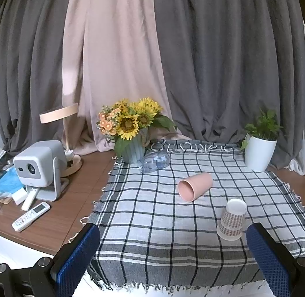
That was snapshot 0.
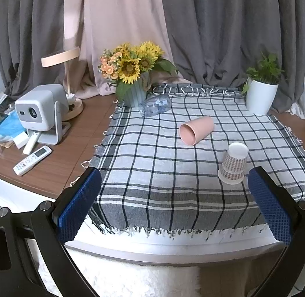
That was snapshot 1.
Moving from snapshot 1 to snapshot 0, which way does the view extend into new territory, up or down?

up

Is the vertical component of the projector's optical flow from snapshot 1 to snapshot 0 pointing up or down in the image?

down

